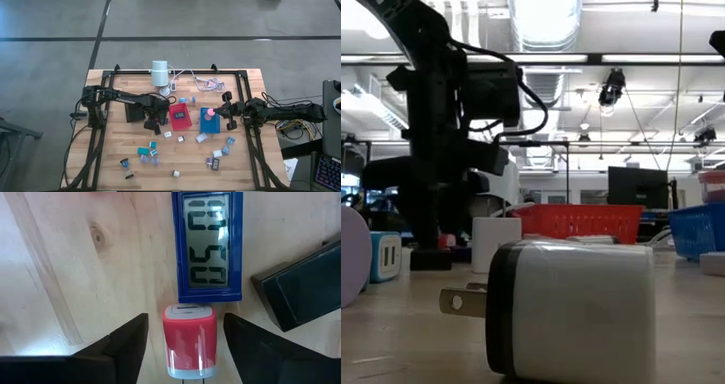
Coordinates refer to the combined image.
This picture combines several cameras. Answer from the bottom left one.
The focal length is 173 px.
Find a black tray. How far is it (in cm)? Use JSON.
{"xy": [303, 288], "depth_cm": 8.9}
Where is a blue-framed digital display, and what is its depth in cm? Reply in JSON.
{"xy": [207, 245], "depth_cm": 9.0}
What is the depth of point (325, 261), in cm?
8.5
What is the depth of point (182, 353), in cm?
8.8
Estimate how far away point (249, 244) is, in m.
0.10
